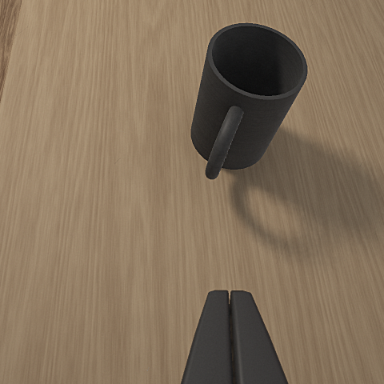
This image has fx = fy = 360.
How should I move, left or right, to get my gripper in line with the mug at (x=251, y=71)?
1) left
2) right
2
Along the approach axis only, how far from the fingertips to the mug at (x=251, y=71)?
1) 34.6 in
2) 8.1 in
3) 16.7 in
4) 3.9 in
2
